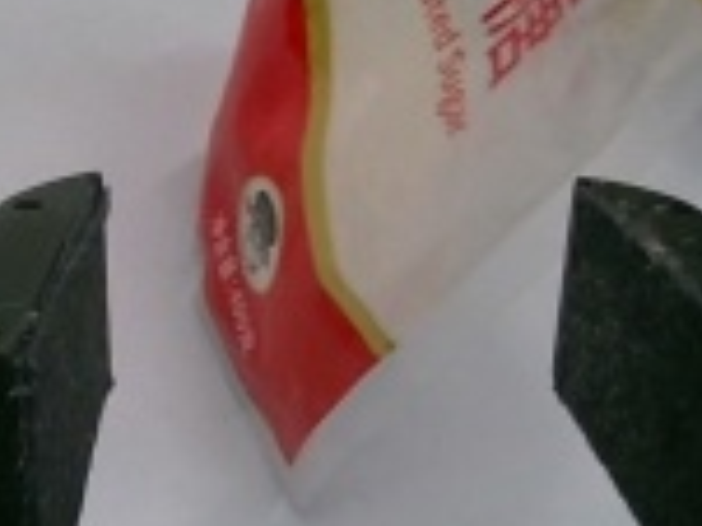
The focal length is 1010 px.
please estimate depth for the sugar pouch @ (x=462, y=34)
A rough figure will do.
About 169 mm.
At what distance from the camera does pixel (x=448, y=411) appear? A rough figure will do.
Depth: 240 mm.
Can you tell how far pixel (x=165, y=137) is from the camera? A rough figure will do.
Its depth is about 246 mm.
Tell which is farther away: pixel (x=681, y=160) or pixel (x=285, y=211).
Pixel (x=681, y=160).
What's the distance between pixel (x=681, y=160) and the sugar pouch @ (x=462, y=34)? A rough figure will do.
I get 175 mm.
